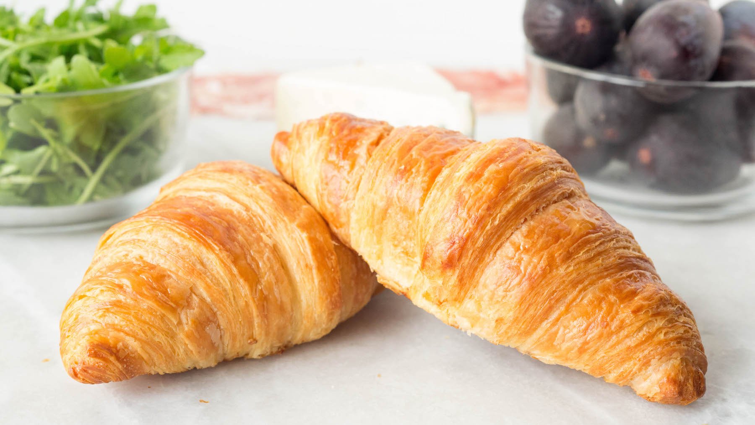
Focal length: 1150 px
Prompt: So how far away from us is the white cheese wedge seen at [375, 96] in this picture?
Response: 20.3 inches

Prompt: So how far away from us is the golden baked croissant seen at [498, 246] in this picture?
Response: 14.6 inches

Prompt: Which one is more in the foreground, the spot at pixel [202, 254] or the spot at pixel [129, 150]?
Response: the spot at pixel [202, 254]

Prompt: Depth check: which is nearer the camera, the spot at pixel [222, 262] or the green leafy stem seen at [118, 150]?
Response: the spot at pixel [222, 262]

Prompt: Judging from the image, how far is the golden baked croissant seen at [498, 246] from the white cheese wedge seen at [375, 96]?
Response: 6.4 inches

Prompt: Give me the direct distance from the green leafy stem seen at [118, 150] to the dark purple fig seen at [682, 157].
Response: 9.1 inches

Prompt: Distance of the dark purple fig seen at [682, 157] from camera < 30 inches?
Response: yes

